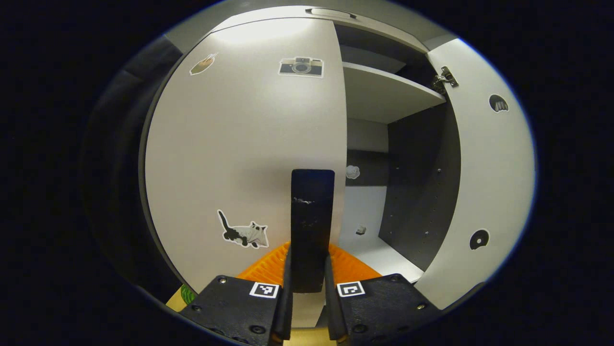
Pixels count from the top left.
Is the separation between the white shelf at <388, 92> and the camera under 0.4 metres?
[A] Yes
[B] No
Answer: [A]
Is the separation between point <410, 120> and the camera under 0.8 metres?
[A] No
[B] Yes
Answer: [B]
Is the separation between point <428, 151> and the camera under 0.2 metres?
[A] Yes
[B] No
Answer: [B]
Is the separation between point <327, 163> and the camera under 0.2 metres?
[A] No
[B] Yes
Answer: [B]
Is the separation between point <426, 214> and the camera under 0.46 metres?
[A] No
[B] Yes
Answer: [B]
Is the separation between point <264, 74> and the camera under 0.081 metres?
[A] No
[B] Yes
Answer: [A]
